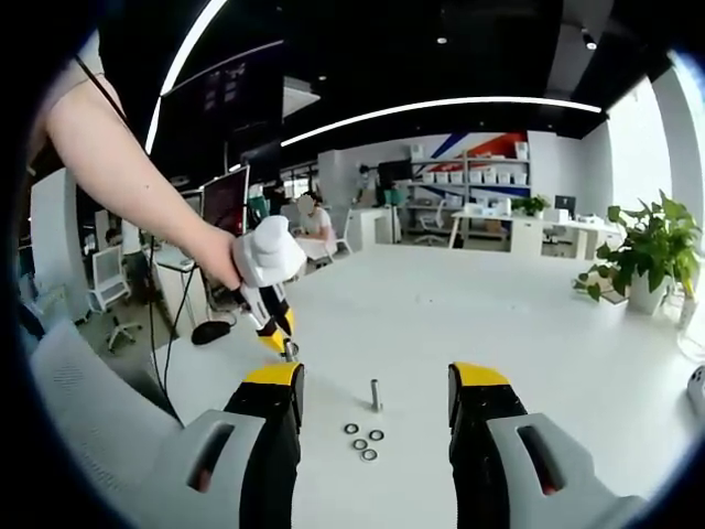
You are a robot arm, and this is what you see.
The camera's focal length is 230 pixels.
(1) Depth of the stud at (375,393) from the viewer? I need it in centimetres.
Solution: 27.1cm
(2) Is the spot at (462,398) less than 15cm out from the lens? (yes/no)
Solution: yes
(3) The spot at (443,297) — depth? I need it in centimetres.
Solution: 62.6cm
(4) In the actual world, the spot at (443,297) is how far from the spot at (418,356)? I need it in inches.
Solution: 10.6in
